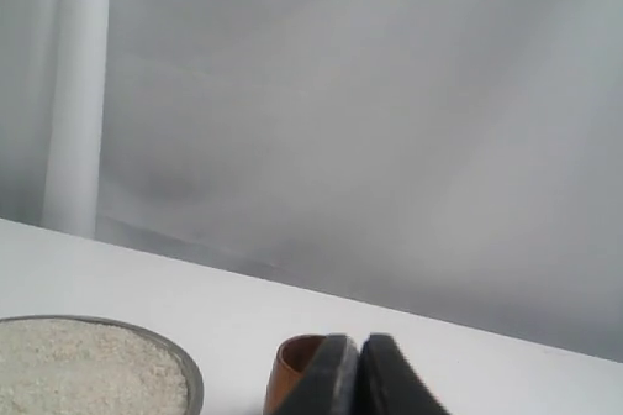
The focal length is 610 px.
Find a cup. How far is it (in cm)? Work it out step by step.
Position in the image: (296, 351)
Endpoints: (264, 407), (306, 334)
Apparent span = sqrt((306 - 264)^2 + (407 - 334)^2) = 84 px
Physical span ≈ 6.4 cm
Distance from the camera = focal length * physical span / apparent span = 610 * 6.4 / 84 = 46.5 cm
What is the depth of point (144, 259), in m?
0.76
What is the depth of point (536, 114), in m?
0.74
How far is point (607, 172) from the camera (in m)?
0.74
